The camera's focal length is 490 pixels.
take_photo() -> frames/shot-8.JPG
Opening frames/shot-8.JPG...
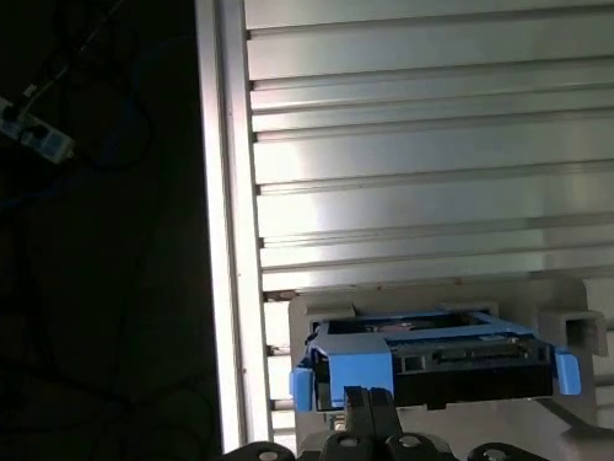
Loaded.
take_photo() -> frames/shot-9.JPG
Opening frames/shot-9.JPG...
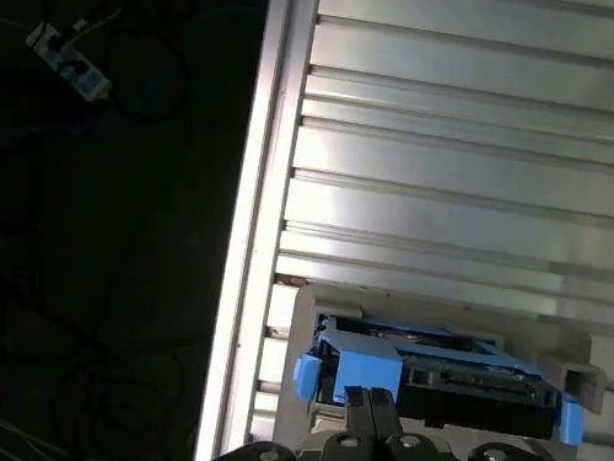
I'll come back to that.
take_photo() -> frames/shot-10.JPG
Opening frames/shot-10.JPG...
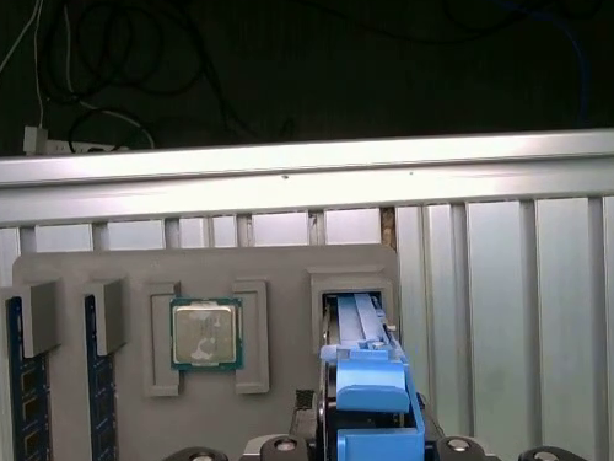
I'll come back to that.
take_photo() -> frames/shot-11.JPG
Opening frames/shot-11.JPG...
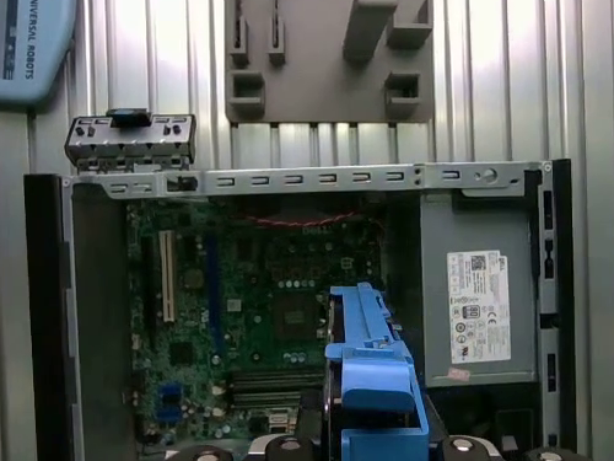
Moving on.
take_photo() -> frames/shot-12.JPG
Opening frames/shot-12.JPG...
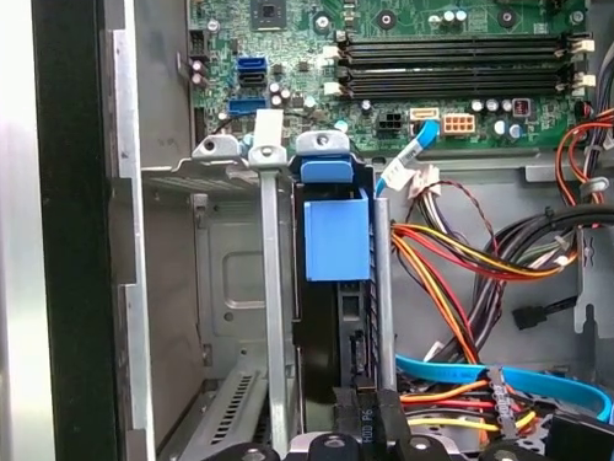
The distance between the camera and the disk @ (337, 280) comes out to 16.0 cm.
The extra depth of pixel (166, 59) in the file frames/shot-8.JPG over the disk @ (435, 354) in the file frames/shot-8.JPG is 104.4 cm.
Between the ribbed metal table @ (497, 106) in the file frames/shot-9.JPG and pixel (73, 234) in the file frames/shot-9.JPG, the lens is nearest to the ribbed metal table @ (497, 106) in the file frames/shot-9.JPG.
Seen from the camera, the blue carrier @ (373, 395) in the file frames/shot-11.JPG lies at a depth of 11.7 cm.
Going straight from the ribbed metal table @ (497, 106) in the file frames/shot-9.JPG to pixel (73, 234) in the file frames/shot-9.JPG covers 114.0 cm.
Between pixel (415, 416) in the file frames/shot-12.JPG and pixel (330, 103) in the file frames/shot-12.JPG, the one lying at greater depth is pixel (330, 103) in the file frames/shot-12.JPG.
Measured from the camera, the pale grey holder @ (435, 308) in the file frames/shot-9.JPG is 35.4 cm away.
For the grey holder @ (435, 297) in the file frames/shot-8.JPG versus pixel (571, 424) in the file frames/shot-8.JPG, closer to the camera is pixel (571, 424) in the file frames/shot-8.JPG.
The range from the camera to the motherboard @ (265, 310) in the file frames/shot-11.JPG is 48.1 cm.
